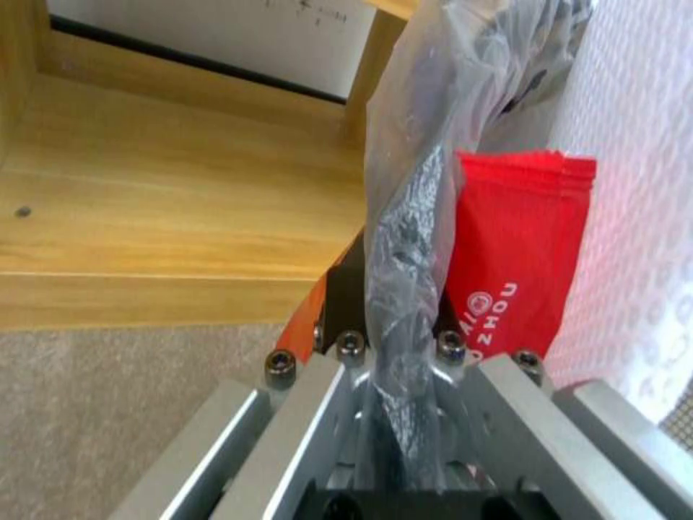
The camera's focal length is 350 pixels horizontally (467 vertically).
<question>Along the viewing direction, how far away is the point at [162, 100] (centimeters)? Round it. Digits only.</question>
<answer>61</answer>
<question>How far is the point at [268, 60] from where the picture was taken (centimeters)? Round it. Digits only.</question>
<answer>82</answer>
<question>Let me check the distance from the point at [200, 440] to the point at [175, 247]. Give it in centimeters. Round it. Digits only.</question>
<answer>45</answer>
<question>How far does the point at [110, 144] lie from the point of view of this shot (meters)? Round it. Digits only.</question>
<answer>0.52</answer>
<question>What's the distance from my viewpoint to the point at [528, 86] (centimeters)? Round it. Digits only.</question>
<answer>14</answer>
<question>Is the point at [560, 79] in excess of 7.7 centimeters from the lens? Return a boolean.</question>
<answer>true</answer>
